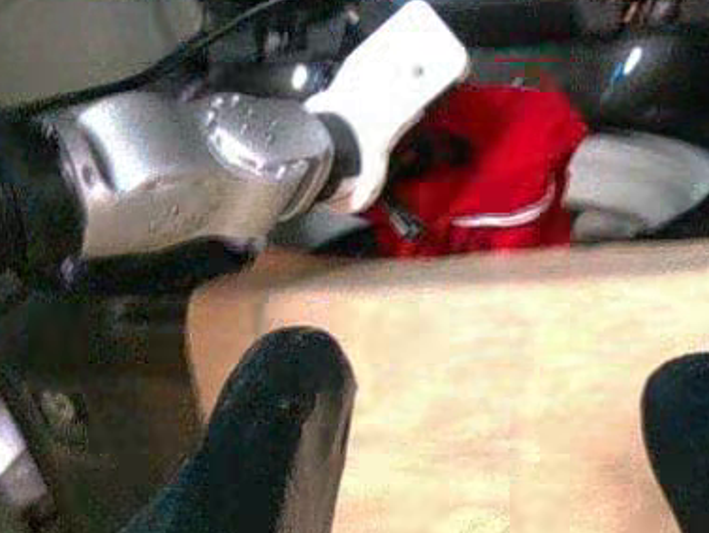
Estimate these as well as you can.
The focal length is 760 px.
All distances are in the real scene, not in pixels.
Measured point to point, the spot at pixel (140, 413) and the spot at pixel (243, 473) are 42.9 cm apart.
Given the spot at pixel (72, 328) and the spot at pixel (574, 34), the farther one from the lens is the spot at pixel (574, 34).
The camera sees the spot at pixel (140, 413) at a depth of 47.4 cm.
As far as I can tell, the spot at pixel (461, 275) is 39.3 cm from the camera.
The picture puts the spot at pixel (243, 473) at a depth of 6.9 cm.
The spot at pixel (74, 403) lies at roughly 49.5 cm from the camera.
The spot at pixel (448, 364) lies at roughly 39.0 cm from the camera.
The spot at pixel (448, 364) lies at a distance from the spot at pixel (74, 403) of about 24.9 cm.
